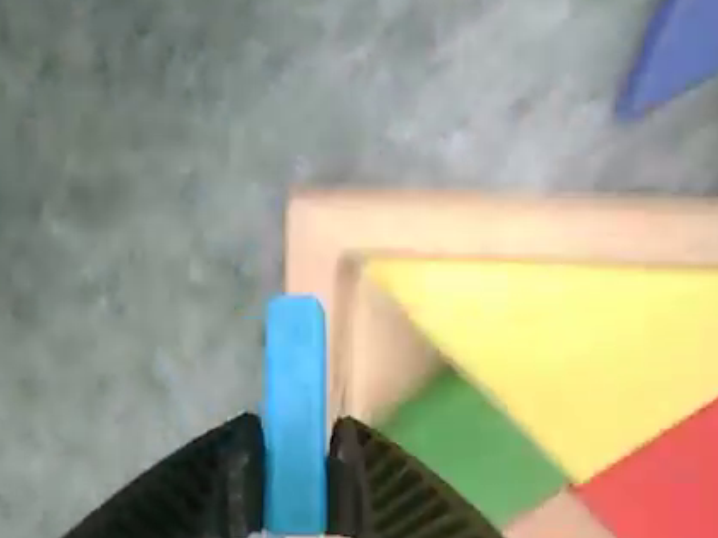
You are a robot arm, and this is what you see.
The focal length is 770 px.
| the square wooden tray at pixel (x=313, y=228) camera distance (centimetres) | 14 |
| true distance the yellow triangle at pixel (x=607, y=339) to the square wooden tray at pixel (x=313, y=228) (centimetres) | 6 |
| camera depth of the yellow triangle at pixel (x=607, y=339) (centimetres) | 15 |
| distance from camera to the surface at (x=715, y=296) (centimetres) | 15 |
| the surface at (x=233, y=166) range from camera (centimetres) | 15 |
